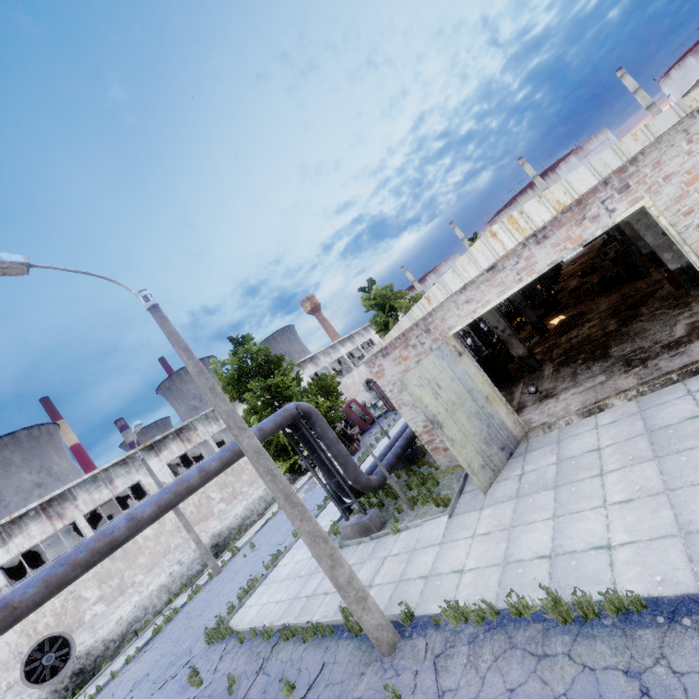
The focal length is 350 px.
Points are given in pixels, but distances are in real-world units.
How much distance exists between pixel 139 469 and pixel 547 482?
88.5 feet

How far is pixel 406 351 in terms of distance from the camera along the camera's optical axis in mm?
12258

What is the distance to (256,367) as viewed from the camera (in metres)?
14.6

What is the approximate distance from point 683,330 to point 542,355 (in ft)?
22.8

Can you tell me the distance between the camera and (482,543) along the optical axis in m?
7.95

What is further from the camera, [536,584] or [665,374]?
[665,374]

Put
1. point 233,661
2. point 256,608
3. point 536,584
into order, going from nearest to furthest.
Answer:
point 536,584
point 233,661
point 256,608

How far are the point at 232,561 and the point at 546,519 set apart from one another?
829 inches

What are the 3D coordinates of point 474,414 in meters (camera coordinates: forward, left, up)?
(10.32, -3.69, -1.92)

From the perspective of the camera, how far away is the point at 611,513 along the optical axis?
6344 mm

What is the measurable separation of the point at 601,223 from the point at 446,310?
4.40 m

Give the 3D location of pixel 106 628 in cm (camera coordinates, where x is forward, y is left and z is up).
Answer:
(2033, 1413, -1623)

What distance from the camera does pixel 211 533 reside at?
26.3m

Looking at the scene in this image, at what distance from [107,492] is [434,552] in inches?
950

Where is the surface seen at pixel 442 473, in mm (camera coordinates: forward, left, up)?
(12773, -3413, -4531)

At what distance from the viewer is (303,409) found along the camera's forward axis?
41.7ft

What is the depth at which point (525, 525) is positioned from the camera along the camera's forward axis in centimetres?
752

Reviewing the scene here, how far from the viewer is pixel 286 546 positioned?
16.7 m

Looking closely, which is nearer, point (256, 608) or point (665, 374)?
point (665, 374)

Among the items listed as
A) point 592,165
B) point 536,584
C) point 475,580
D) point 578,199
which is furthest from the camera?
point 578,199

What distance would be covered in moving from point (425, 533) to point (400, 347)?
19.1 ft

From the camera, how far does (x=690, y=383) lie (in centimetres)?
808
